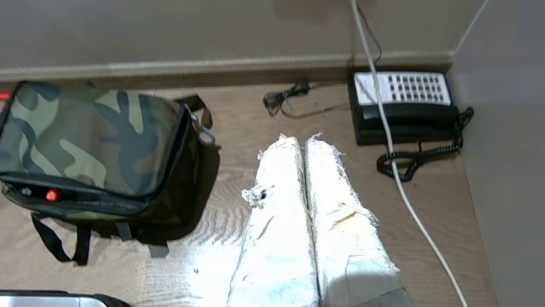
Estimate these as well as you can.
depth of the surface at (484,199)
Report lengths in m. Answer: Around 0.683 m.
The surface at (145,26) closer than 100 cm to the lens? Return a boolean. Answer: true
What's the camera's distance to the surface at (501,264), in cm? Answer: Maybe 63.4 cm.
